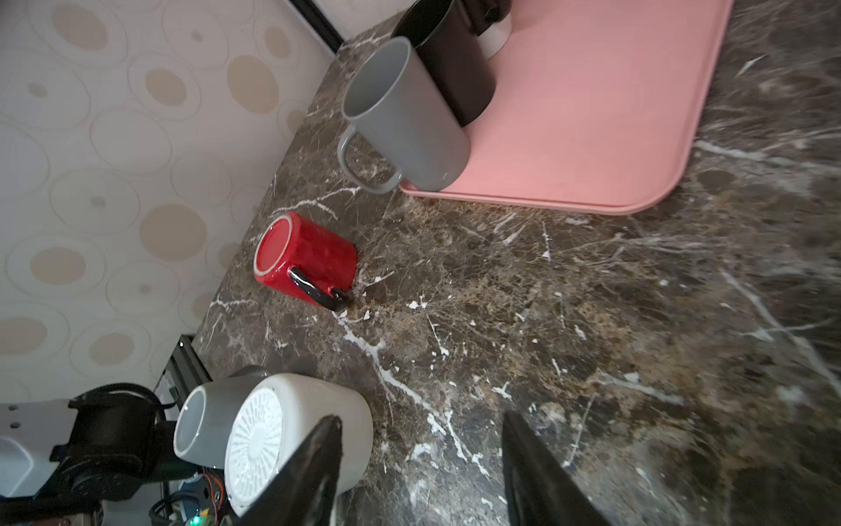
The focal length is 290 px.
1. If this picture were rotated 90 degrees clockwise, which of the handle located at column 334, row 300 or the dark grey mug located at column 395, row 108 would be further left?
The handle.
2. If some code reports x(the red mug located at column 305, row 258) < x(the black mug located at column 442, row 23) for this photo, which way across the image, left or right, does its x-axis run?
Right.
